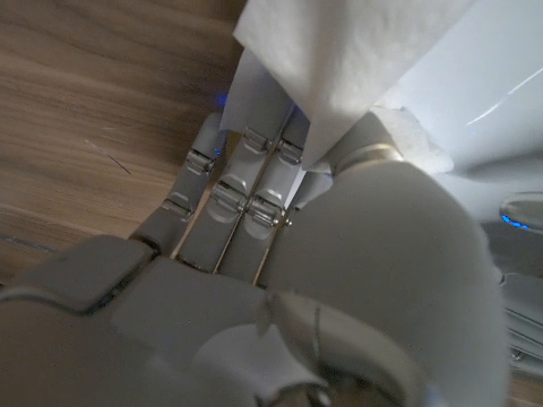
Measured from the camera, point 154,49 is 0.109 metres away.
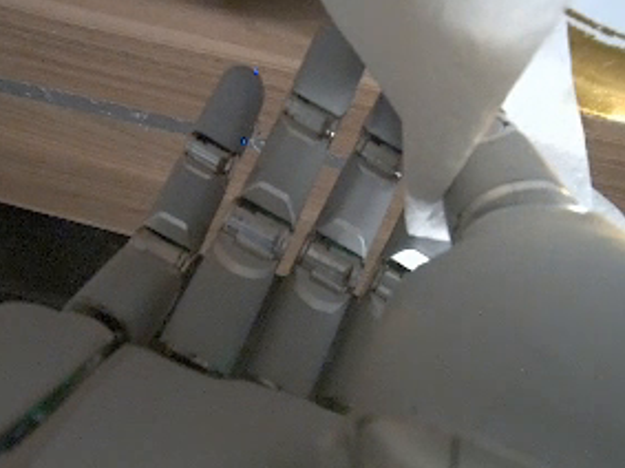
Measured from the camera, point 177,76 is 0.273 metres away.
